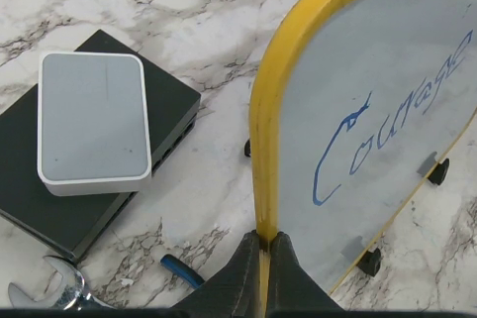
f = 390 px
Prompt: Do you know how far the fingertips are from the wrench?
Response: The gap is 8.3 inches.

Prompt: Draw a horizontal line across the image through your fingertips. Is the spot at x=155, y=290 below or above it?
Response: In the image, the spot at x=155, y=290 is below the fingertips.

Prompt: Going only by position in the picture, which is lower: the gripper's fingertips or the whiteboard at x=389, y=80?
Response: In the picture, the gripper's fingertips appear lower than the whiteboard at x=389, y=80.

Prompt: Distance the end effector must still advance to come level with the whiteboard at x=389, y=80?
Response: Still 1.9 inches.

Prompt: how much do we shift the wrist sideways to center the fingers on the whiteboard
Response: Something like 1.8 inches right.

